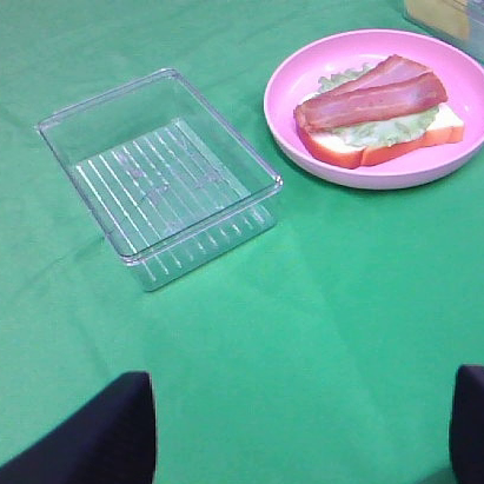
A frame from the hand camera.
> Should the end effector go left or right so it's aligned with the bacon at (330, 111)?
right
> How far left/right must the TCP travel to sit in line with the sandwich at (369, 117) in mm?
right: 66
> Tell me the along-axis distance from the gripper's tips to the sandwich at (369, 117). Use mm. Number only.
419
